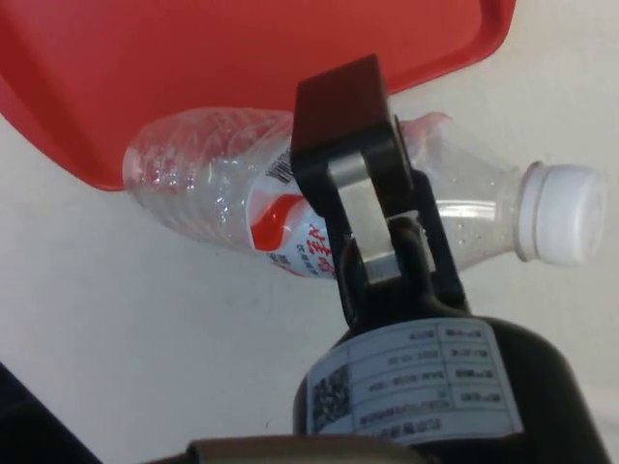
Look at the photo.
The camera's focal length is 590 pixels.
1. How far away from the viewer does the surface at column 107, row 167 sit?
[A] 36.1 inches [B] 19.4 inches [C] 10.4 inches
B
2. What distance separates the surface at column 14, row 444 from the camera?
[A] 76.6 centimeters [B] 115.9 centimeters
A
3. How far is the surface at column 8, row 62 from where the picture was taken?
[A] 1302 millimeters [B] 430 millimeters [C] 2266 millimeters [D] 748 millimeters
B
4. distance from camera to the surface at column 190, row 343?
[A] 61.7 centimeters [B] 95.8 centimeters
A
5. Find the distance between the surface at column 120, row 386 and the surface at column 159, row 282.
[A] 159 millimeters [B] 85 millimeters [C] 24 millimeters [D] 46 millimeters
A
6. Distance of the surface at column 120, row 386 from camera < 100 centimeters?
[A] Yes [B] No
A
